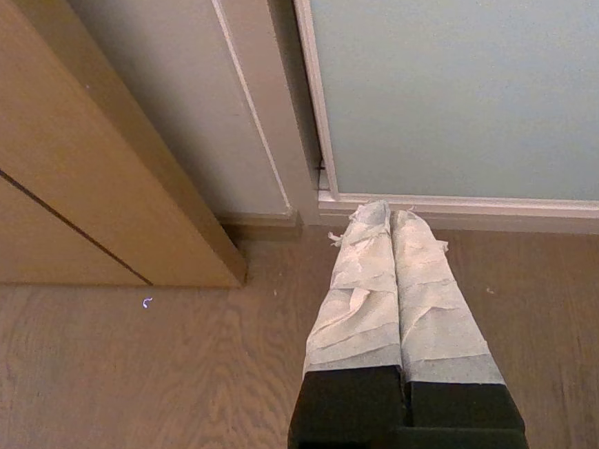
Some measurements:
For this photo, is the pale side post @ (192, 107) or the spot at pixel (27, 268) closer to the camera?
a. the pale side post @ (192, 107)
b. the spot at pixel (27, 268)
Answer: a
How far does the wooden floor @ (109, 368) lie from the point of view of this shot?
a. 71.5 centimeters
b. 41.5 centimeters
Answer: a
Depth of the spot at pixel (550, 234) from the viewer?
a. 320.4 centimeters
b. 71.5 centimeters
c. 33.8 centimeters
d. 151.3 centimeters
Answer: b
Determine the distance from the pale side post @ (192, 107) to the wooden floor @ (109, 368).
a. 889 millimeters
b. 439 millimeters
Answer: b
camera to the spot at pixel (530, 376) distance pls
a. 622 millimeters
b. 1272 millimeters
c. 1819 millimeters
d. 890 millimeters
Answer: a
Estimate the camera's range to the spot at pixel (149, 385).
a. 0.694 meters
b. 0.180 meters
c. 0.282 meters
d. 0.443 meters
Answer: a
